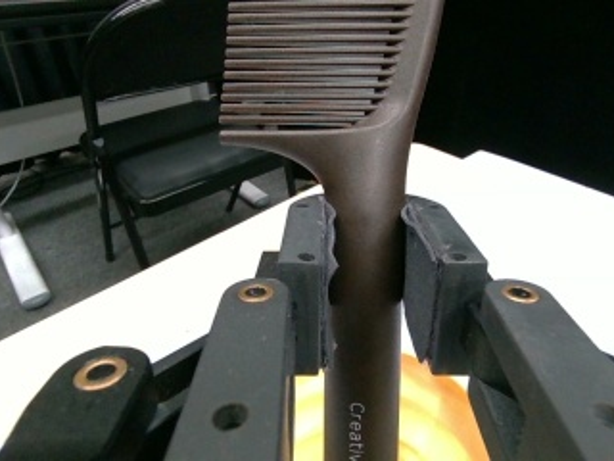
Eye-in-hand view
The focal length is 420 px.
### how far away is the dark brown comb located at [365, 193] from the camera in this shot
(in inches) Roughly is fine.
4 inches

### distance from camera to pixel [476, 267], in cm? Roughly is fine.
8 centimetres

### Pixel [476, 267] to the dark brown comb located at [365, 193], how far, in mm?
32 millimetres

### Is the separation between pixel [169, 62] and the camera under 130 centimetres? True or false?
True

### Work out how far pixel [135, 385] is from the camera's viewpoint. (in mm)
60 millimetres

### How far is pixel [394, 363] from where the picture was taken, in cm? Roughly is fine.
11 centimetres

